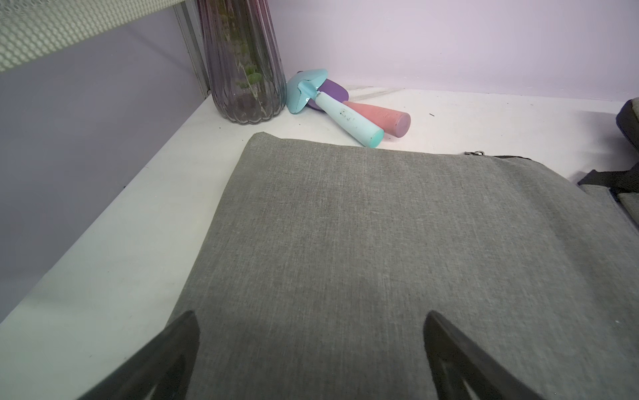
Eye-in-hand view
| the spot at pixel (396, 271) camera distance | 14.1 centimetres |
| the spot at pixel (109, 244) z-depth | 20.5 centimetres |
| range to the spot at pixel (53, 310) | 16.5 centimetres |
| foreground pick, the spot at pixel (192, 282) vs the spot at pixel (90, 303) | The spot at pixel (192, 282) |
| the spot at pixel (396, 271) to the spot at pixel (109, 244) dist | 24.8 centimetres |
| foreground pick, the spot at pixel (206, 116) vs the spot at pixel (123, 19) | The spot at pixel (123, 19) |
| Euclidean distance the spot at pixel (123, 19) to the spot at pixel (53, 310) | 19.9 centimetres |
